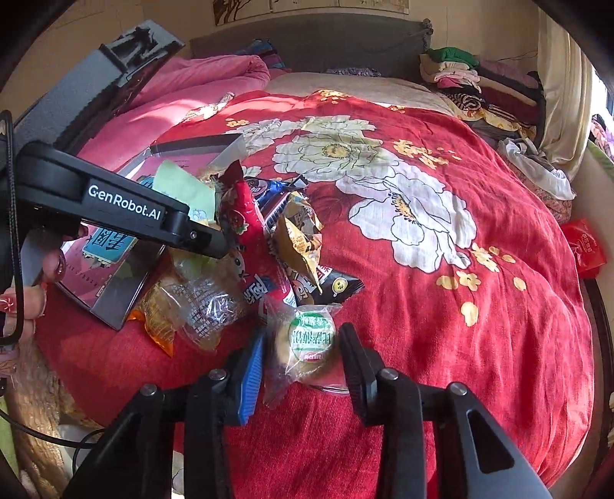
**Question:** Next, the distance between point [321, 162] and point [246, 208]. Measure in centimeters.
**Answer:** 20.0 cm

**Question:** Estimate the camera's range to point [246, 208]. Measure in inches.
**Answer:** 4.0 in

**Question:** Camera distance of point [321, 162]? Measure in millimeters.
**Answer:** 268 mm

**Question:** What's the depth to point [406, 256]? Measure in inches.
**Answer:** 6.7 in

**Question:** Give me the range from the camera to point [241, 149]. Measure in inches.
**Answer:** 11.7 in

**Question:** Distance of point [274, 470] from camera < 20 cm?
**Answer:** Yes

